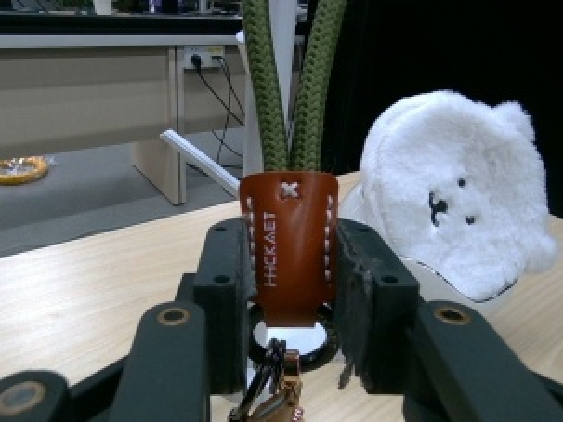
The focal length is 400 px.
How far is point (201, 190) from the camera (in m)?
1.905
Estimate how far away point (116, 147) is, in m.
2.350
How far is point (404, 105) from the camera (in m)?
0.270
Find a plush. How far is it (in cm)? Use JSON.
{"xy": [448, 194], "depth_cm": 27.1}
